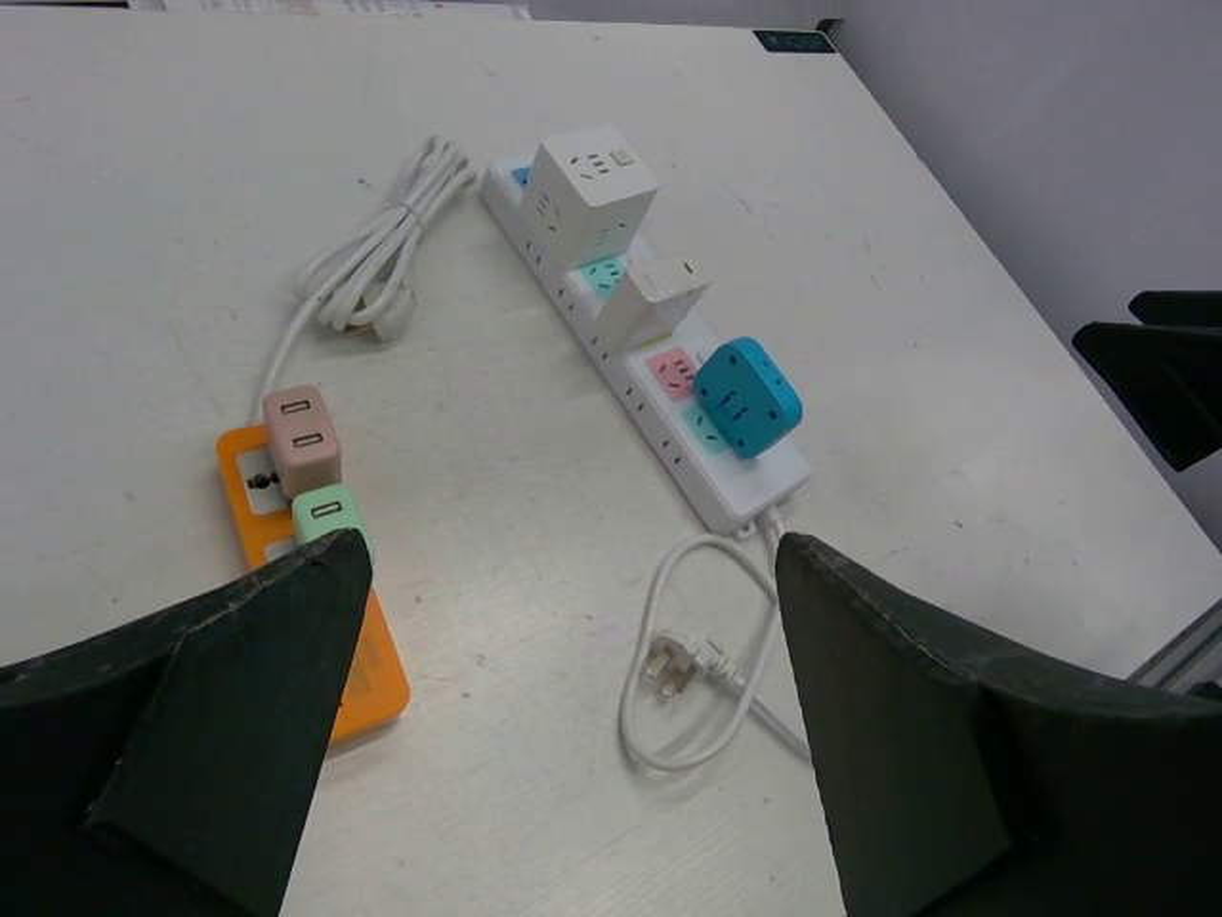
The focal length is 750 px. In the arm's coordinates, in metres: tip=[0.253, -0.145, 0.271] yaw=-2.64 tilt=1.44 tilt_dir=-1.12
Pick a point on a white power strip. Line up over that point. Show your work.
White power strip: pixel (732, 488)
Where the gripper would land: (392, 763)
Error right in the picture ≈ 0.175 m
Error up in the picture ≈ 0.166 m
Picture right, in the arm's axes = (cos(yaw), sin(yaw)) = (cos(-2.64), sin(-2.64)) = (-0.877, -0.481)
Picture up, in the arm's axes = (-sin(yaw), cos(yaw)) = (0.481, -0.877)
Move = error right × picture right + error up × picture up = 0.175 × (-0.877, -0.481) + 0.166 × (0.481, -0.877) = (-0.074, -0.230) m
Target = tip + move = (0.253, -0.145) + (-0.074, -0.230) = (0.179, -0.375) m
Length of the move = √((-0.074)² + (-0.230)²) = 0.242 m
Lined up before the move (within 0.02 m)? 0.242 ≥ 0.02, so no
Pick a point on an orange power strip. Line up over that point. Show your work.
Orange power strip: pixel (375, 692)
Where the gripper would land: (392, 763)
Error right in the picture ≈ -0.016 m
Error up in the picture ≈ 0.025 m
Picture right, in the arm's axes = (cos(yaw), sin(yaw)) = (cos(-2.64), sin(-2.64)) = (-0.877, -0.481)
Picture up, in the arm's axes = (-sin(yaw), cos(yaw)) = (0.481, -0.877)
Move = error right × picture right + error up × picture up = -0.016 × (-0.877, -0.481) + 0.025 × (0.481, -0.877) = (0.026, -0.014) m
Target = tip + move = (0.253, -0.145) + (0.026, -0.014) = (0.279, -0.159) m
Length of the move = √(0.026² + (-0.014)²) = 0.030 m
Lined up before the move (within 0.02 m)? 0.030 ≥ 0.02, so no
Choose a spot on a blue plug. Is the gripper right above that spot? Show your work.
Blue plug: pixel (745, 390)
Where the gripper would land: (392, 763)
Error right in the picture ≈ 0.164 m
Error up in the picture ≈ 0.208 m
Picture right, in the arm's axes = (cos(yaw), sin(yaw)) = (cos(-2.64), sin(-2.64)) = (-0.877, -0.481)
Picture up, in the arm's axes = (-sin(yaw), cos(yaw)) = (0.481, -0.877)
Move = error right × picture right + error up × picture up = 0.164 × (-0.877, -0.481) + 0.208 × (0.481, -0.877) = (-0.044, -0.261) m
Target = tip + move = (0.253, -0.145) + (-0.044, -0.261) = (0.209, -0.406) m
Length of the move = √((-0.044)² + (-0.261)²) = 0.265 m
Lined up (within 0.02 m)? 0.265 ≥ 0.02, so no
